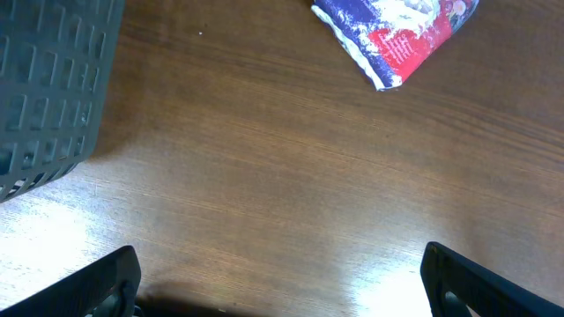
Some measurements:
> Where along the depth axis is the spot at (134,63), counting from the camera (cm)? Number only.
34.3
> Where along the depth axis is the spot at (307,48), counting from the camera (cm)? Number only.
34.6
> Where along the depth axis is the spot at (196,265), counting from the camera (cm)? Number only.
37.1
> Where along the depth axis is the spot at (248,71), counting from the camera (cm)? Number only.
34.7
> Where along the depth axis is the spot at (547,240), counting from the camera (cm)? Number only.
37.9
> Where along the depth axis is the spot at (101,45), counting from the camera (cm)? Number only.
30.8
